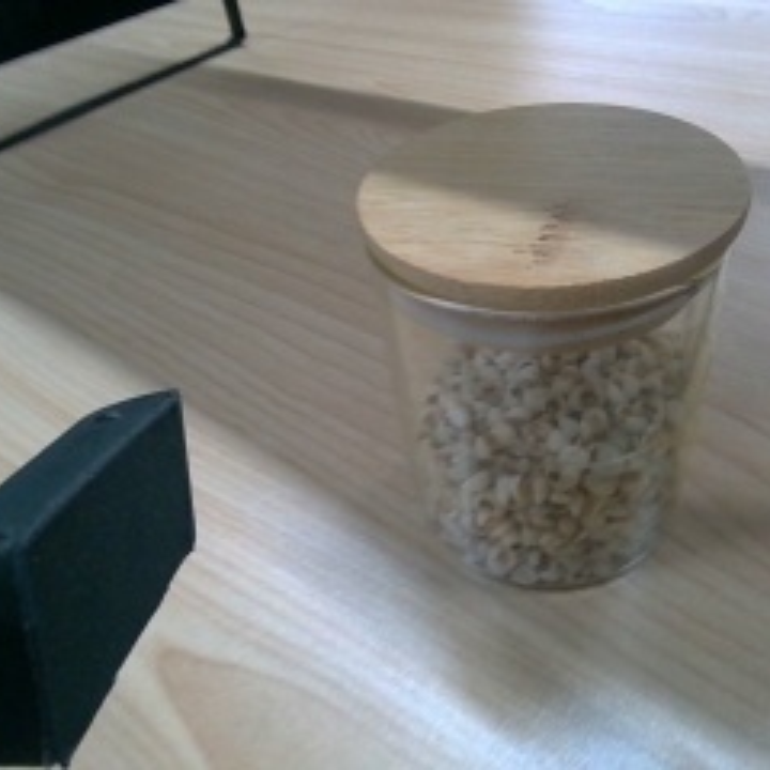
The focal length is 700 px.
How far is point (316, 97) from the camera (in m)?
0.40
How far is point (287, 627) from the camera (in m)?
0.16
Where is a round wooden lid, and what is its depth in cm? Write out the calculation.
Pixel: (553, 206)
Edges: (360, 206), (745, 206)
Size in the image = 745 − 360 = 385 px
Physical size ≈ 6.3 cm
Depth = focal length × physical size ÷ size in the image = 700 × 6.3 ÷ 385 = 11.5 cm
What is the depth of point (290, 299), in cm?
25.2
